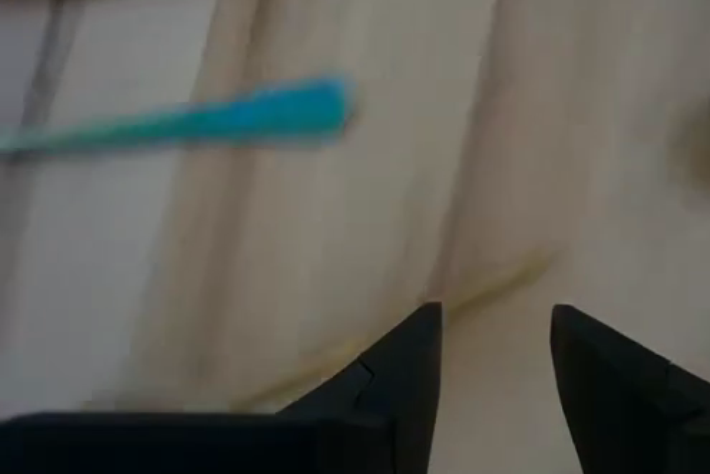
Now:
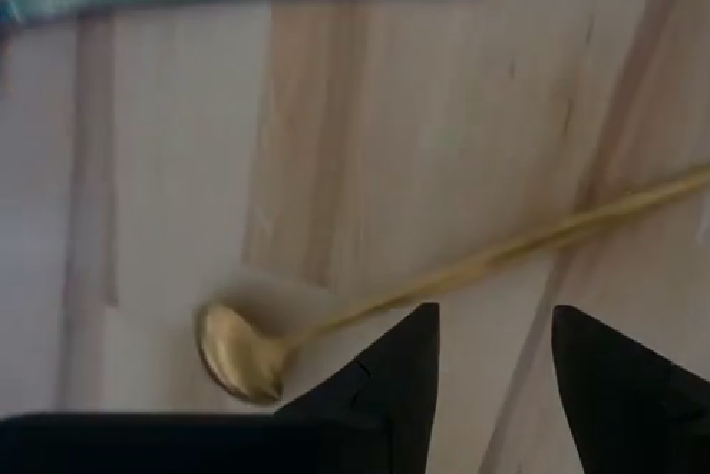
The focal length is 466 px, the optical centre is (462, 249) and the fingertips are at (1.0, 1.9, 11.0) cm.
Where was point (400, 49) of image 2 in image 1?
[282, 181]
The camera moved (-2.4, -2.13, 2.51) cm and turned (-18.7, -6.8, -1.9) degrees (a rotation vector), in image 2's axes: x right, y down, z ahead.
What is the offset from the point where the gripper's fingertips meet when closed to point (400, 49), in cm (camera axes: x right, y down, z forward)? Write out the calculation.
Same point in image 1: (282, 181)
Lens distortion: small
Corrected for the turn = (282, 181) rotated by (18.7, 6.8, 1.9) degrees = (333, 12)
Disparity in x = 333 − 400 = -67 px
Pixels from centre = 333 − 462 = -129 px
Depth = (focal length × move right − pixels from centre × move ahead) ÷ disparity = (466 × (-2.4) − (-129) × 2.51) ÷ (-67) = (-1118.4 − (-323.79)) ÷ (-67) = -794.61 ÷ (-67) = 11.9 cm
Right of the camera = (x − centre x) × depth ÷ focal length = (400 − 462) × 11.9 ÷ 466 = -1.6 cm
Down from the camera = (y − centre y) × depth ÷ focal length = (49 − 249) × 11.9 ÷ 466 = -5.1 cm
Offset = (right, down, depth) − fingertips = (-1.6, -5.1, 11.9) − (1.0, 1.9, 11.0) = (-2.6, -7.0, 0.9) cm
Would the fingertips close on that exact spot? no
